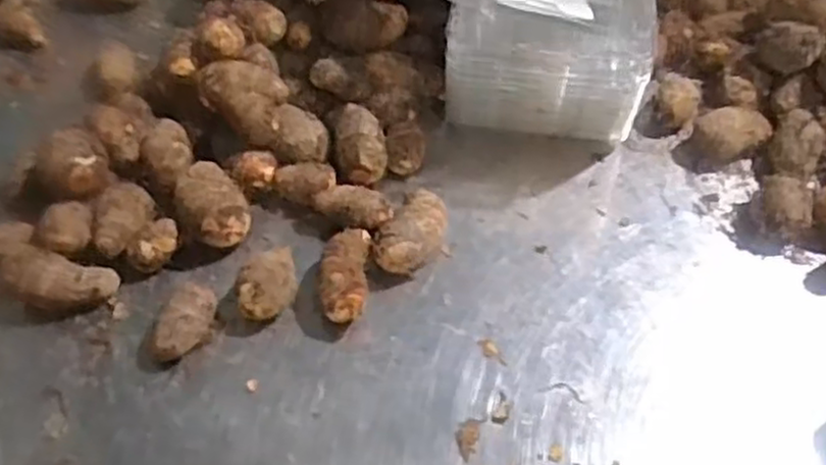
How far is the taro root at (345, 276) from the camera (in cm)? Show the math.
Edges: (347, 228), (341, 324)
Actual size ~ 7.8 cm
Apparent size = sqrt((347 - 341)**2 + (324 - 228)**2) = 96 px
Focal length ~ 780 px
Distance from the camera = focal length * actual size / apparent size = 780 * 7.8 / 96 = 63.4 cm
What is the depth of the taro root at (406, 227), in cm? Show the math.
Edges: (442, 199), (384, 270)
Actual size ~ 7.8 cm
Apparent size = sqrt((442 - 384)**2 + (270 - 199)**2) = 92 px
Distance from the camera = focal length * actual size / apparent size = 780 * 7.8 / 92 = 66.1 cm
